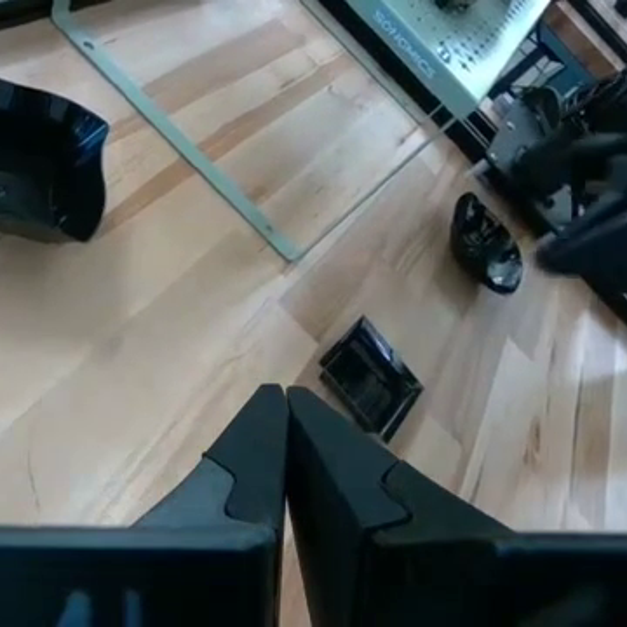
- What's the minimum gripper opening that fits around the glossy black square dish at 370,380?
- 6.3 centimeters
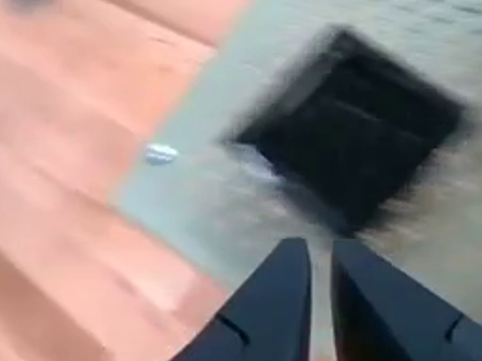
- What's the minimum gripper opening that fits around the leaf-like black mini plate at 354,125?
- 5.9 centimeters
